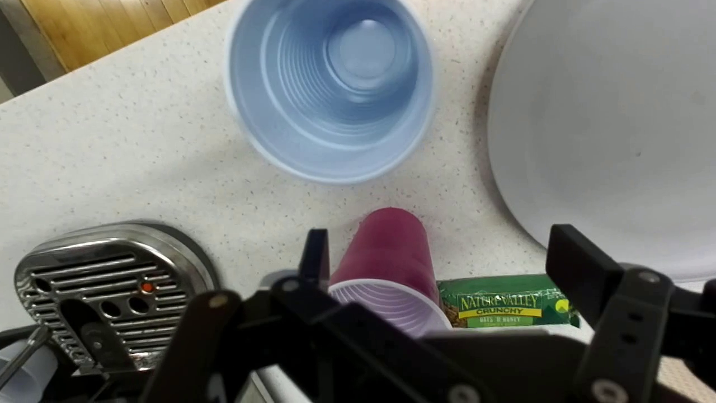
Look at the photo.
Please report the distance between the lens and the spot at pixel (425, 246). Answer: about 28.6 cm
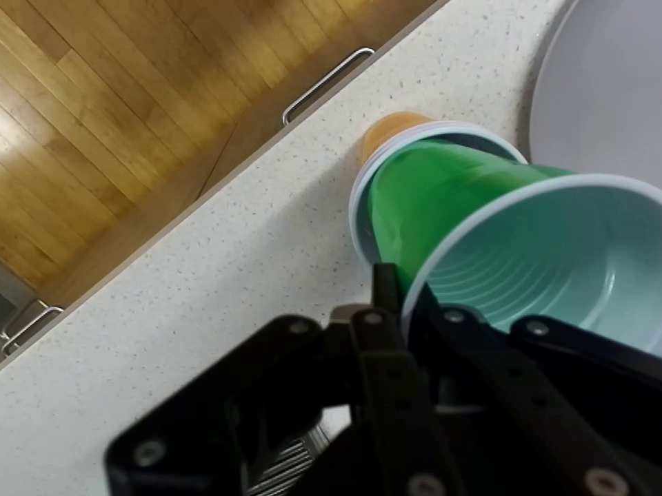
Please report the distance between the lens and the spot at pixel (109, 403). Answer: about 46.8 cm
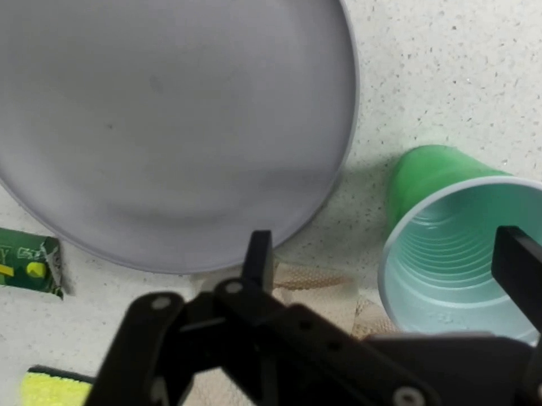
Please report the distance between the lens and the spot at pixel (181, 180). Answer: about 30.3 cm
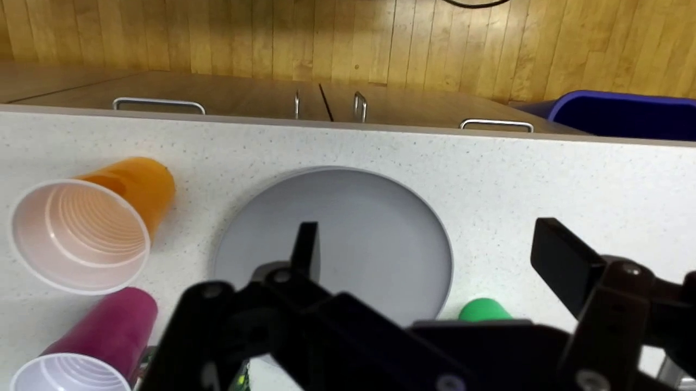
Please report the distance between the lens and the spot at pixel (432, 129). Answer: about 41.8 cm
